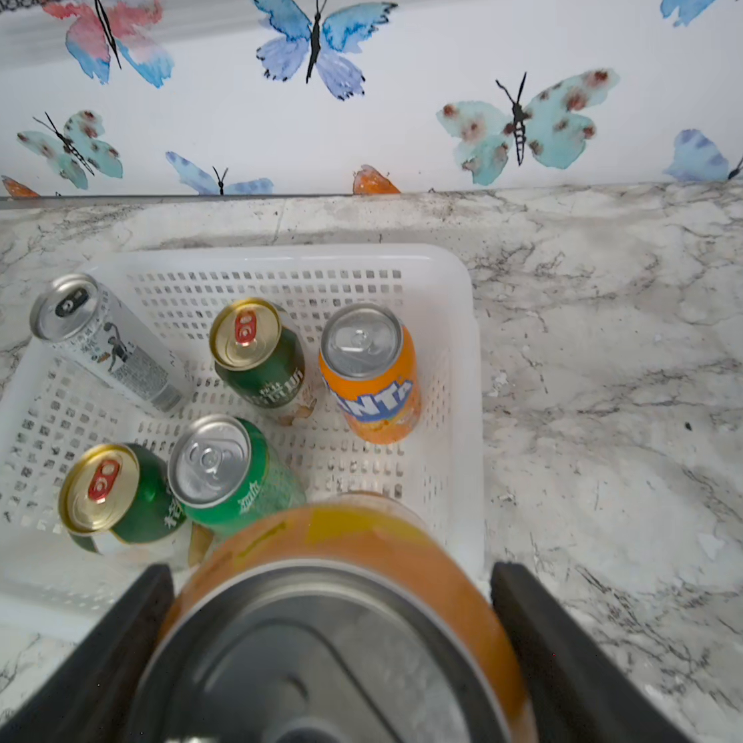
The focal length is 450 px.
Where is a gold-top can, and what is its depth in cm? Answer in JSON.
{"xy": [260, 354], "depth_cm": 29.9}
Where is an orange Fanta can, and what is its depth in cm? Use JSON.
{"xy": [366, 344], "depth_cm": 28.2}
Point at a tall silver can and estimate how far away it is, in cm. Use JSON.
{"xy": [81, 318], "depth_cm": 30.3}
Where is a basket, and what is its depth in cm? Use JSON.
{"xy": [15, 574], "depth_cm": 30.4}
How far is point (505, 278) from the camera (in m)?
0.423
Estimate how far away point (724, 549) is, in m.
0.292
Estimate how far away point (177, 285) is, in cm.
39.7
